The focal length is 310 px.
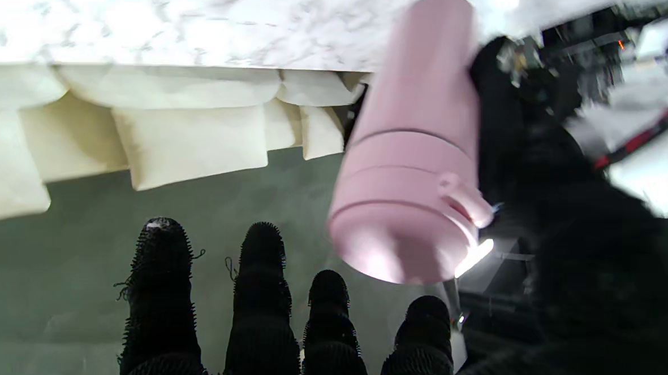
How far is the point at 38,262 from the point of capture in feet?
1.365

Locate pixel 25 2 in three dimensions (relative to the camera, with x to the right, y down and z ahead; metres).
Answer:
(-0.255, -0.153, 0.243)

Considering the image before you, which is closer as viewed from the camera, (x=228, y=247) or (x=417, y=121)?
(x=417, y=121)

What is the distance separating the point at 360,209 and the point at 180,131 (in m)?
0.593

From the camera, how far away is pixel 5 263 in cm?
39.0

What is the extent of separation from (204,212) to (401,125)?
1.946 ft

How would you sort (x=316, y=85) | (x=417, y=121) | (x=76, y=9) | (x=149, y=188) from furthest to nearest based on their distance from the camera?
(x=316, y=85) > (x=149, y=188) > (x=76, y=9) > (x=417, y=121)

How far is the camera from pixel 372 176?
0.124 m

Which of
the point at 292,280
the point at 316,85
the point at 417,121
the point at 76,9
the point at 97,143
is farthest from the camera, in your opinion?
the point at 316,85

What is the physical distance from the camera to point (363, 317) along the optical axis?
917mm

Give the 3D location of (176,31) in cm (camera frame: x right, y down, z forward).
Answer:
(-18.3, -18.2, 35.4)

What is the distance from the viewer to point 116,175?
0.516 metres

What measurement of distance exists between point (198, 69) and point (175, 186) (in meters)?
0.244

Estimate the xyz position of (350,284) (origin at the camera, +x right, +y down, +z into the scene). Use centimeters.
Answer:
(4.8, 28.9, 91.9)

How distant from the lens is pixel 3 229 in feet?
1.293

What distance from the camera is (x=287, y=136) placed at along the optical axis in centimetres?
81.2

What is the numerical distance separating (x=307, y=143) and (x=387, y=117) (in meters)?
0.727

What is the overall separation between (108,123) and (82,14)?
11.16 inches

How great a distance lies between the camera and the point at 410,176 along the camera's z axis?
0.120 metres

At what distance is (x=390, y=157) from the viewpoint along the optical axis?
0.127 metres

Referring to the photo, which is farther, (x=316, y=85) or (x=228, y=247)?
(x=316, y=85)

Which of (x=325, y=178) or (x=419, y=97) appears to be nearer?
(x=419, y=97)

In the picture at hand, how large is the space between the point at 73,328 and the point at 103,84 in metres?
0.384
